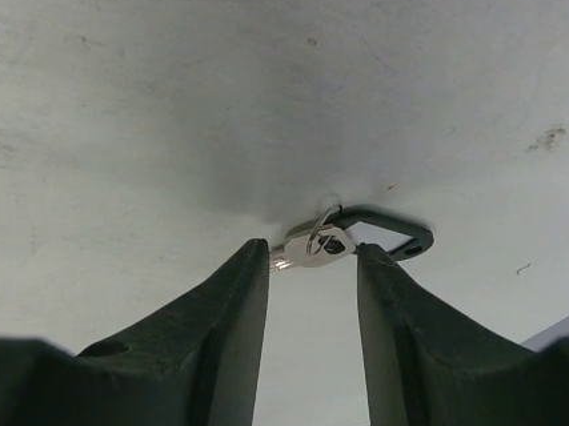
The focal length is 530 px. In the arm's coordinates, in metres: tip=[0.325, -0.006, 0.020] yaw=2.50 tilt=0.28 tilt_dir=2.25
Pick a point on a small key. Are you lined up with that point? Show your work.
Small key: at (332, 242)
Spot straight below the gripper: (300, 207)
Gap right in the picture ≈ 0.010 m
Gap up in the picture ≈ -0.021 m
Picture right, in the arm's axes = (cos(yaw), sin(yaw)) = (cos(2.50), sin(2.50)) = (-0.801, 0.598)
Picture up, in the arm's axes = (-sin(yaw), cos(yaw)) = (-0.598, -0.801)
Move = gap right * picture right + gap up * picture up = 0.010 * (-0.801, 0.598) + (-0.021) * (-0.598, -0.801) = (0.005, 0.023) m
New position = tip + move = (0.325, -0.006) + (0.005, 0.023) = (0.330, 0.017) m
Length of the move = sqrt(0.005^2 + 0.023^2) = 0.024 m
Lined up (within 0.02 m)? 0.024 >= 0.02, so no
